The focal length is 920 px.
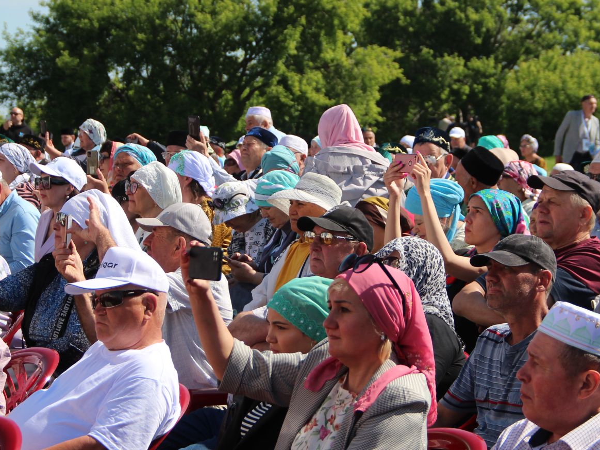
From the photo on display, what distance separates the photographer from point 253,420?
3.56 meters

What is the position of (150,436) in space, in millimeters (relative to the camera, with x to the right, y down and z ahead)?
(-546, 775, 3441)

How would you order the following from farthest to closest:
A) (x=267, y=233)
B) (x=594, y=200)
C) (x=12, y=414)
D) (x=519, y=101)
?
(x=519, y=101) → (x=267, y=233) → (x=594, y=200) → (x=12, y=414)

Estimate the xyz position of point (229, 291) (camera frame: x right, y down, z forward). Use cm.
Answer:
(-42, 40, 554)

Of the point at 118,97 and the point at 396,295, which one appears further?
the point at 118,97

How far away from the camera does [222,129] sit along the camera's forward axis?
29317mm

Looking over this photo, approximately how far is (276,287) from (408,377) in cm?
230

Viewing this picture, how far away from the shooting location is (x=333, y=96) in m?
33.1

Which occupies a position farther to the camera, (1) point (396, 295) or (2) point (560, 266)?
(2) point (560, 266)

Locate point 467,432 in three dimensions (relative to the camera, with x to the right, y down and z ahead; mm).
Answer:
(565, 700, 3110)

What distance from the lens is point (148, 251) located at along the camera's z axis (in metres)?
5.35

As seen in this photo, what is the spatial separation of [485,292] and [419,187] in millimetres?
1354

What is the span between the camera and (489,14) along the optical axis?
46.0 metres

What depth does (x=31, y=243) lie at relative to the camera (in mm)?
7071

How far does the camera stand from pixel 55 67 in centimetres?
2846

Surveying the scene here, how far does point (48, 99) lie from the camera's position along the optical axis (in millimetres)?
28435

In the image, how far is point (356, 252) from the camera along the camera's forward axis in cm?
451

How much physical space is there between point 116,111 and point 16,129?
580 inches

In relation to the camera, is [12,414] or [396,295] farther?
[12,414]

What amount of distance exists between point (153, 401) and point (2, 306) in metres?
2.30

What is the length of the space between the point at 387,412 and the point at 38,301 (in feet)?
9.67

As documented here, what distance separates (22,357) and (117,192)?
422cm

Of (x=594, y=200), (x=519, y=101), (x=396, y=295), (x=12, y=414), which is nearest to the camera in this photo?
(x=396, y=295)
